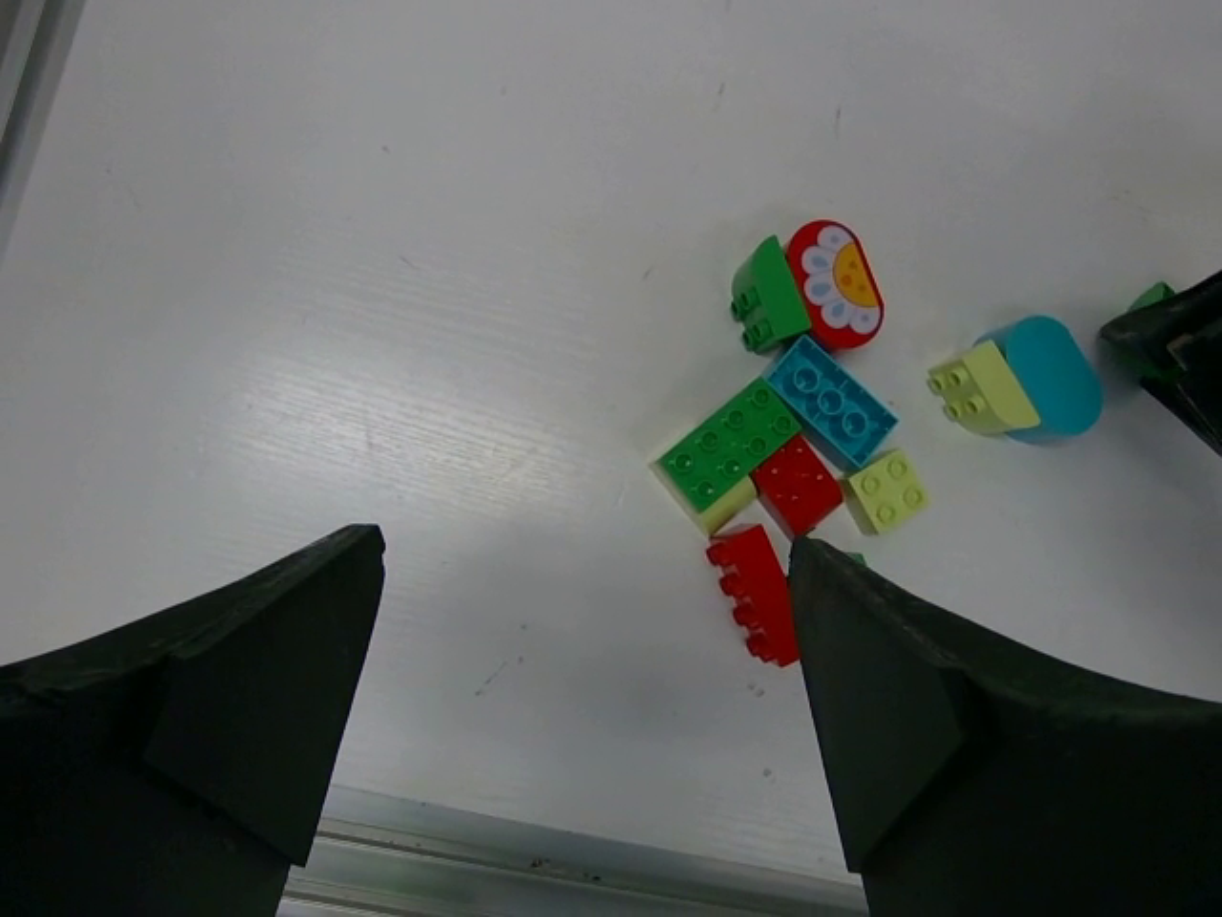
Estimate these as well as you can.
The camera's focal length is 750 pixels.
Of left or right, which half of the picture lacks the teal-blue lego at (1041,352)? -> left
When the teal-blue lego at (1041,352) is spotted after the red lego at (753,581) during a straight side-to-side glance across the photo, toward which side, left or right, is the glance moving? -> right
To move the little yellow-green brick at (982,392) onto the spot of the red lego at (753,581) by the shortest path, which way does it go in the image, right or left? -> left
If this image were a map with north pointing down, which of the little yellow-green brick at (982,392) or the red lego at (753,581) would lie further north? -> the red lego
